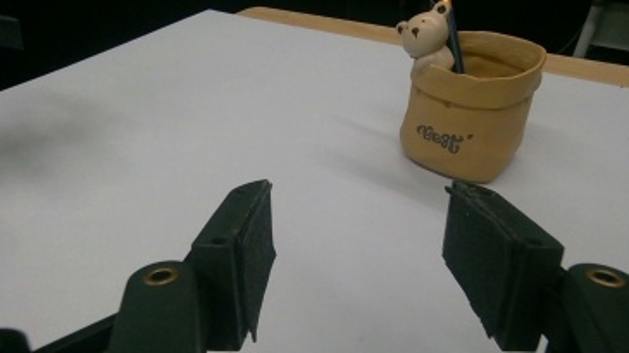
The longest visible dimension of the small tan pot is 101 mm.
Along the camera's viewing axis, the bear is 216 mm out.
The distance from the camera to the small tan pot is 234 mm.
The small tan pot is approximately 72 mm in width.
